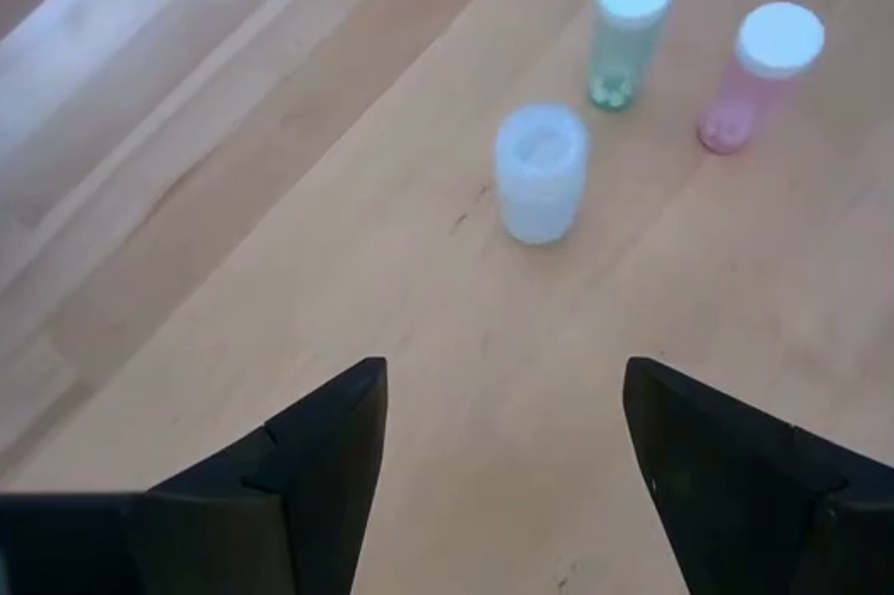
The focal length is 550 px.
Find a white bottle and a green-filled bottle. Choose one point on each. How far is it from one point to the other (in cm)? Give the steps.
White bottle: at (541, 145), depth ≈ 19.0 cm
Green-filled bottle: at (628, 16), depth ≈ 19.7 cm
Difference in the image plane ≈ 5.9 cm
Depth difference = 19.7 − 19.0 = 0.7 cm
Distance = √(difference in the image plane² + depth difference²) = √(5.9² + 0.7²) = 5.9 cm
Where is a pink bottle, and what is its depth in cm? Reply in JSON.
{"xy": [780, 38], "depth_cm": 18.6}
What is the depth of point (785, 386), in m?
0.215
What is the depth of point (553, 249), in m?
0.242
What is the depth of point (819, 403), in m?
0.211
